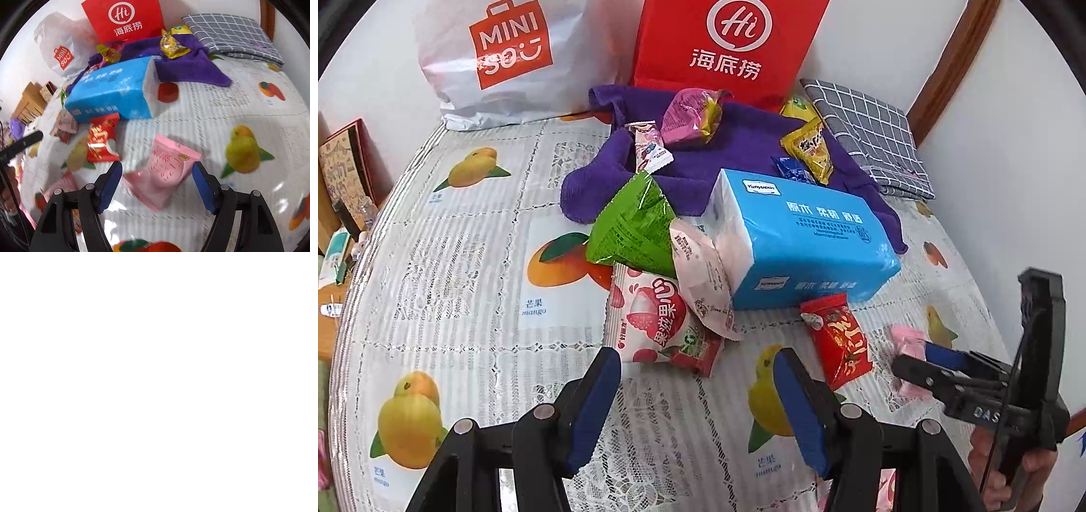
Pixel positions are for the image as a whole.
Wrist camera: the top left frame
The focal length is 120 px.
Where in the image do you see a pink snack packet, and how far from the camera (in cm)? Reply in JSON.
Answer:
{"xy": [164, 170], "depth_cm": 12.0}

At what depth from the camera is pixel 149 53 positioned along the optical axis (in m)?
0.240

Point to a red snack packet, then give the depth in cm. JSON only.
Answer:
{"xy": [102, 139], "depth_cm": 14.4}

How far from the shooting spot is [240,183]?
0.324 ft

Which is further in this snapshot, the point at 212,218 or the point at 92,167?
the point at 92,167

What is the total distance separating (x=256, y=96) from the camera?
0.149m

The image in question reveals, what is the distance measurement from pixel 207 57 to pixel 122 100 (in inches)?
6.40

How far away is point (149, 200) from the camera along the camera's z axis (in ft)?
0.358

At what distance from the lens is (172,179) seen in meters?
0.114

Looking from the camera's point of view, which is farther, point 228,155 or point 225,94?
point 225,94

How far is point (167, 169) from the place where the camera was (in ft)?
0.392

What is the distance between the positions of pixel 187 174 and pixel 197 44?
27.1 cm

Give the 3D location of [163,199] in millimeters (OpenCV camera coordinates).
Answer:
(6, 69, 108)

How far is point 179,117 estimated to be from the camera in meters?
0.161

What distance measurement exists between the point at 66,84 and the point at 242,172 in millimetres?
586

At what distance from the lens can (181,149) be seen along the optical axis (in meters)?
0.127

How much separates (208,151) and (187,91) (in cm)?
10.4

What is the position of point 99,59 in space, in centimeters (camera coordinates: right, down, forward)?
(-20.1, -25.3, 32.3)
